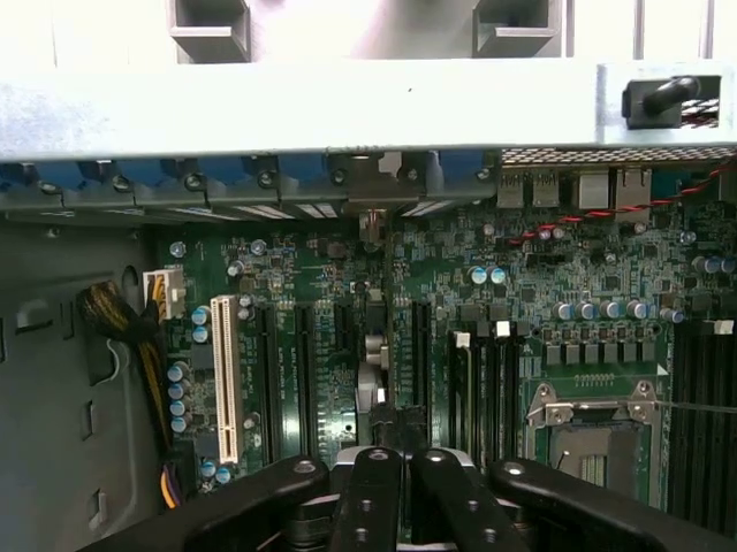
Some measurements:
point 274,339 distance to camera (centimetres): 23.9
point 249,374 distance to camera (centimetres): 24.1
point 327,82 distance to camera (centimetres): 8.6
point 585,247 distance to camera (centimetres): 24.1
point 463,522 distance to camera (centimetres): 7.7
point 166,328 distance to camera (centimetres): 23.9
